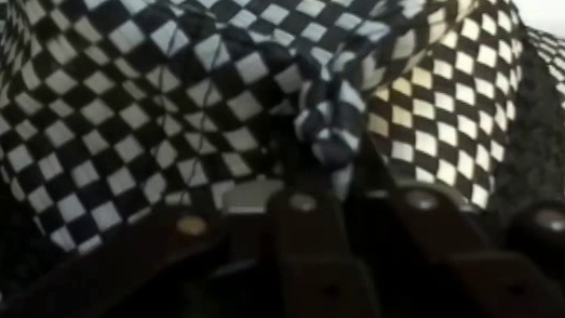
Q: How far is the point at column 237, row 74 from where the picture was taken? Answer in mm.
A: About 153 millimetres from the camera.
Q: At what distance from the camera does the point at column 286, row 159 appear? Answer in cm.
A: 15.4 centimetres from the camera.
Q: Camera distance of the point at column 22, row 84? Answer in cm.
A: The depth is 17.8 centimetres.
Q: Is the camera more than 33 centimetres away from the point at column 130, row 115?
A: no
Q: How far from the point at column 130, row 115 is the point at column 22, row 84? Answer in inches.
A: approx 1.2 inches
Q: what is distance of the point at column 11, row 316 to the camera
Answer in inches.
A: Close to 3.9 inches.
